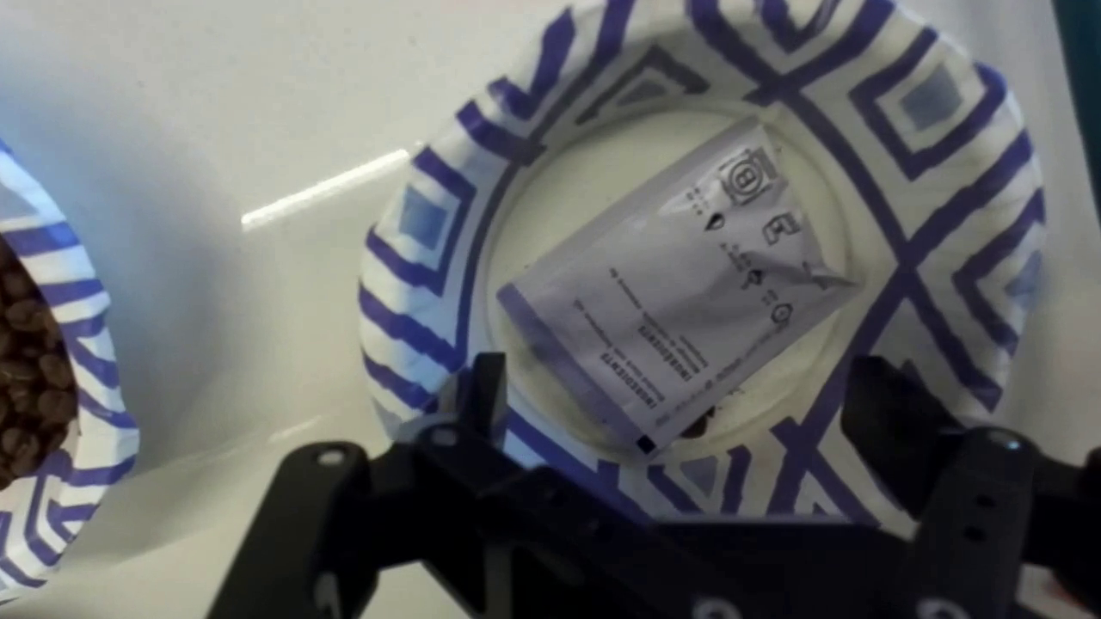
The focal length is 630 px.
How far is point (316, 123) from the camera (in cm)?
14.8
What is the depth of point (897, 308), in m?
0.16
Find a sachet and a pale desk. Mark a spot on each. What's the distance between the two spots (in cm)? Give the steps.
Sachet: pixel (662, 293), depth ≈ 16.4 cm
Pale desk: pixel (284, 103), depth ≈ 14.6 cm
Gap in the image plane ≈ 10.1 cm
Depth gap = 16.4 - 14.6 = 1.8 cm
Straight-line distance = sqrt(gap in the image plane^2 + depth gap^2) = sqrt(10.1^2 + 1.8^2) = 10.3 cm
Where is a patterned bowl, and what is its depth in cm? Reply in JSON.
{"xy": [413, 216], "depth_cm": 12.3}
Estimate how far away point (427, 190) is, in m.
0.12
